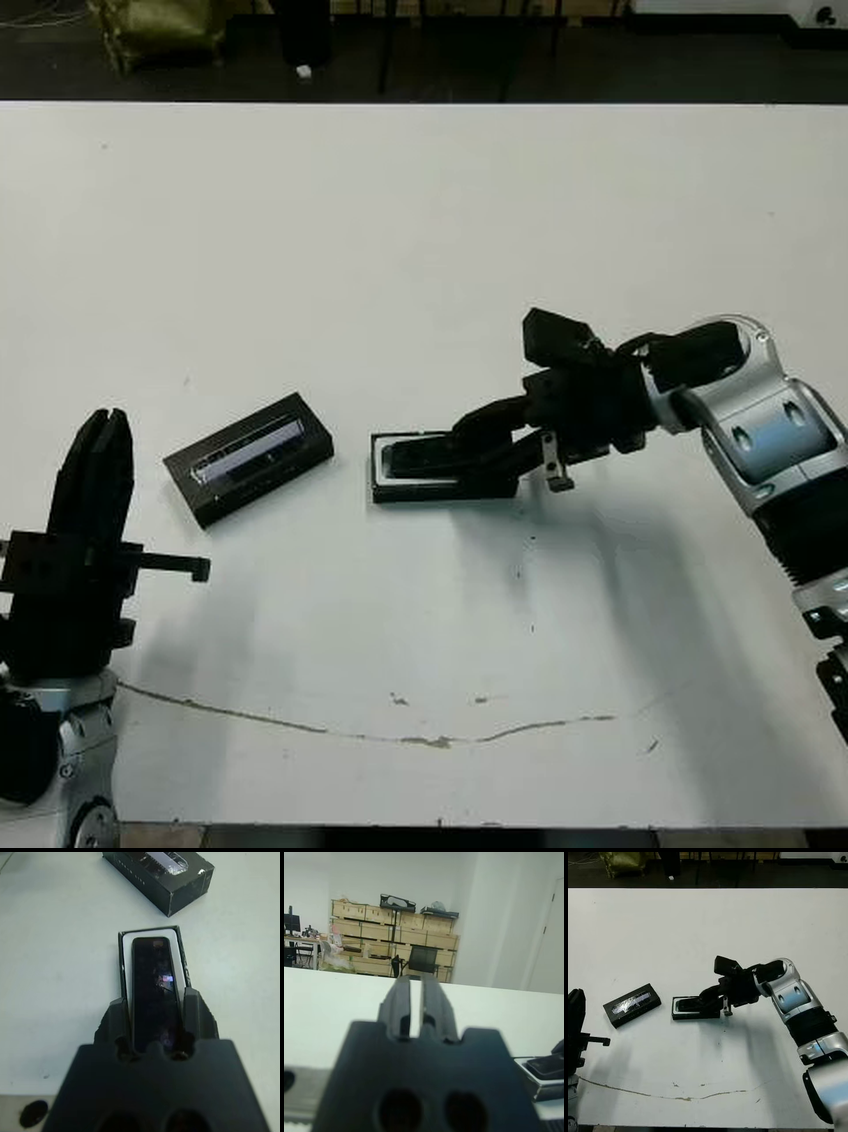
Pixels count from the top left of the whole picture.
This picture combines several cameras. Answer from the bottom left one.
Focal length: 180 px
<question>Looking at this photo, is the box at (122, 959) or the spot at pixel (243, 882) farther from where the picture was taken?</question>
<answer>The spot at pixel (243, 882)</answer>
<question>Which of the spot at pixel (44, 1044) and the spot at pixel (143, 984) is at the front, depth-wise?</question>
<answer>The spot at pixel (143, 984)</answer>
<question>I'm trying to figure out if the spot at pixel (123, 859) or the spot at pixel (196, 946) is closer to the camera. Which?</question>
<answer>The spot at pixel (196, 946)</answer>
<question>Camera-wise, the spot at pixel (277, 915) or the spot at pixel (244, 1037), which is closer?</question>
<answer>The spot at pixel (244, 1037)</answer>
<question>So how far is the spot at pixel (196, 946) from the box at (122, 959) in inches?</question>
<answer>About 2.8 in</answer>
